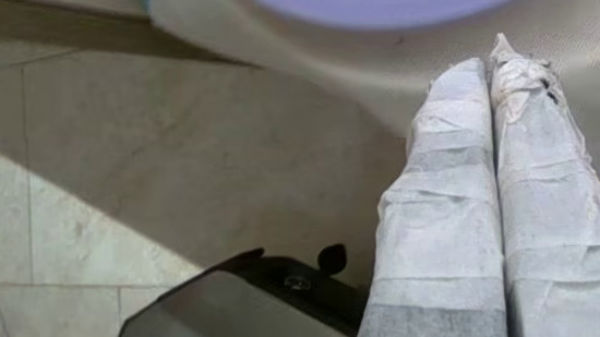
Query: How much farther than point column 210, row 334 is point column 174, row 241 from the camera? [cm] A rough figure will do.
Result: Point column 174, row 241 is farther by 40 centimeters.
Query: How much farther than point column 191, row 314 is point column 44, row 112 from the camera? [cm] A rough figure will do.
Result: Point column 44, row 112 is farther by 55 centimeters.
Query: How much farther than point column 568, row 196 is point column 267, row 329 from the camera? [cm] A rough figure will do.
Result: Point column 267, row 329 is farther by 46 centimeters.
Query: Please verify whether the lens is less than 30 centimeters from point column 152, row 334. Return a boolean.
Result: false
